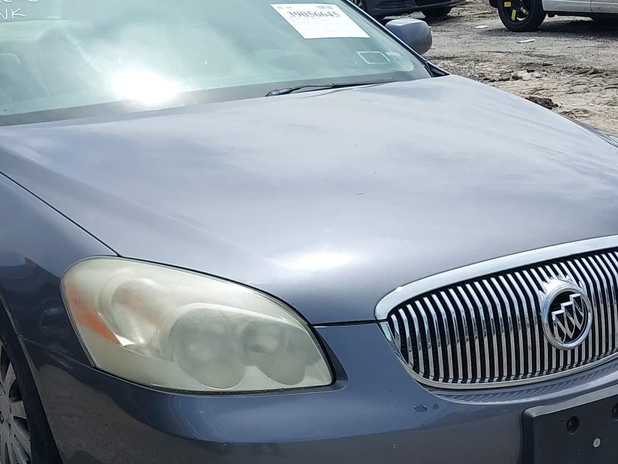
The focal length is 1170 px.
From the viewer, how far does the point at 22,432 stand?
315 cm

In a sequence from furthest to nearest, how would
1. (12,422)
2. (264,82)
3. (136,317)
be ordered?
1. (264,82)
2. (12,422)
3. (136,317)

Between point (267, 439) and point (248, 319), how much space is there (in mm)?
259

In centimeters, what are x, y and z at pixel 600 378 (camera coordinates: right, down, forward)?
(67, 34, 271)

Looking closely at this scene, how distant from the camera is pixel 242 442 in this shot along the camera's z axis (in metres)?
2.42

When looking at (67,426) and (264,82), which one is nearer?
(67,426)

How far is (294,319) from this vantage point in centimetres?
250

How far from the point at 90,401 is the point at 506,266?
997 mm

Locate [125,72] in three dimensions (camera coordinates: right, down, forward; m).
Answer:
(-0.58, -0.50, 3.73)

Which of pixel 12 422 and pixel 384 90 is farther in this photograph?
pixel 384 90

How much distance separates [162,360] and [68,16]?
1747mm

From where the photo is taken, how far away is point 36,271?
2.84 m

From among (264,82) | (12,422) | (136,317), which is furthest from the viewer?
(264,82)

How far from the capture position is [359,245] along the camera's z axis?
105 inches

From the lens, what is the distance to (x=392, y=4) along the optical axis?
17103mm

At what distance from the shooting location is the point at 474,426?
8.29 ft

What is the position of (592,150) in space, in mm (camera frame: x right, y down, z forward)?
(804, -229, 3401)

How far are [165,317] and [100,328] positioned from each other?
0.61 feet

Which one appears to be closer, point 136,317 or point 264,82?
point 136,317

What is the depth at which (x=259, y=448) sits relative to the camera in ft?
7.96

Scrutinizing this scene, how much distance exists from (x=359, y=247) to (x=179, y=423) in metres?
0.57

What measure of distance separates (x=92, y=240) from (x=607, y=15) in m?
12.5

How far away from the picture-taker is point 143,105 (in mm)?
3591
